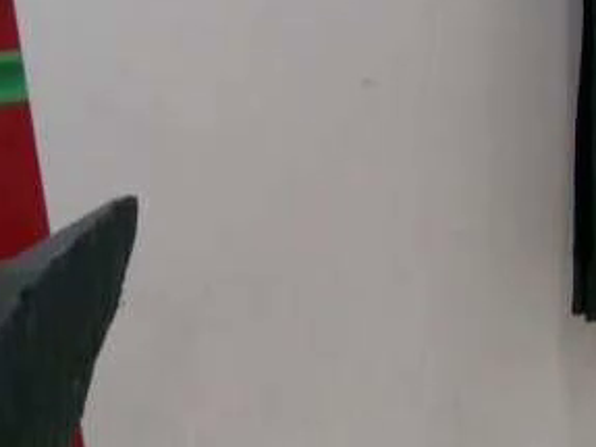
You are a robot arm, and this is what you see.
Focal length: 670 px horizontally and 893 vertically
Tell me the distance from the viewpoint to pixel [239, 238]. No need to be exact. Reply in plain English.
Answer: The camera is separated from pixel [239, 238] by 56 cm.
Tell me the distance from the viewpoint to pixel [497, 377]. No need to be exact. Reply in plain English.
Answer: The camera is separated from pixel [497, 377] by 56 cm.
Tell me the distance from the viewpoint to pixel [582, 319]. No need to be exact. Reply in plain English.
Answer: The camera is separated from pixel [582, 319] by 55 cm.
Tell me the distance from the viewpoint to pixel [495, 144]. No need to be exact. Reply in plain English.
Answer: The camera is separated from pixel [495, 144] by 52 cm.
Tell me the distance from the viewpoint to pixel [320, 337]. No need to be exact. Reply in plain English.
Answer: The camera is separated from pixel [320, 337] by 57 cm.
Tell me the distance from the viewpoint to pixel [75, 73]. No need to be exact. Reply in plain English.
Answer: The camera is separated from pixel [75, 73] by 54 cm.
